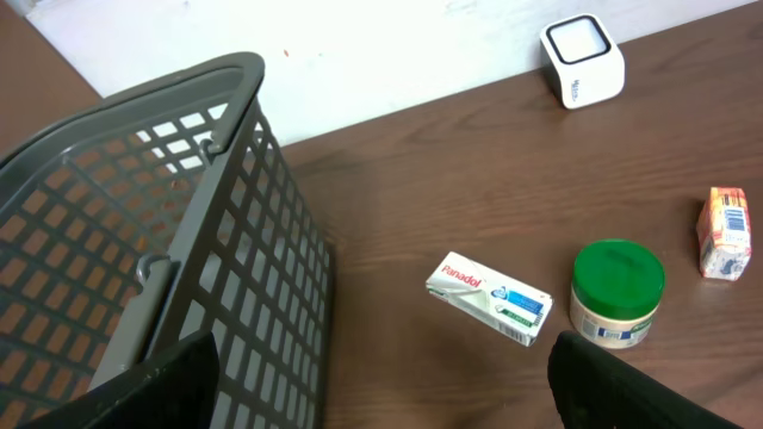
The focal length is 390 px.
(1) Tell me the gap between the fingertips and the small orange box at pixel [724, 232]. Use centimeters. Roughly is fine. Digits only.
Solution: 39
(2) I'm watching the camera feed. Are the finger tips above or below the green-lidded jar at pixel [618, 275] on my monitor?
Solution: below
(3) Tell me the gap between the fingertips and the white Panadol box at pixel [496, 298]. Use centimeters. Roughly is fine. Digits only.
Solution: 32
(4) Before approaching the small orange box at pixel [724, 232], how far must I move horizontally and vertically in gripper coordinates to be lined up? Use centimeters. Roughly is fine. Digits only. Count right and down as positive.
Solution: 30, 9
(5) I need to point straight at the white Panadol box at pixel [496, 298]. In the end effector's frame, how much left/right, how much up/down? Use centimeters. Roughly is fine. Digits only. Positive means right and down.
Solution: 11, 17
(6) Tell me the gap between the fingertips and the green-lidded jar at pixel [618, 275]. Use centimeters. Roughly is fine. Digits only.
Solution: 29
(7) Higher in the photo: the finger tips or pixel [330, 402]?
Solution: the finger tips
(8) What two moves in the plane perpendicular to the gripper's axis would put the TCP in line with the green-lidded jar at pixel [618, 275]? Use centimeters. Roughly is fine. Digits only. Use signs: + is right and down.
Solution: 19, 11
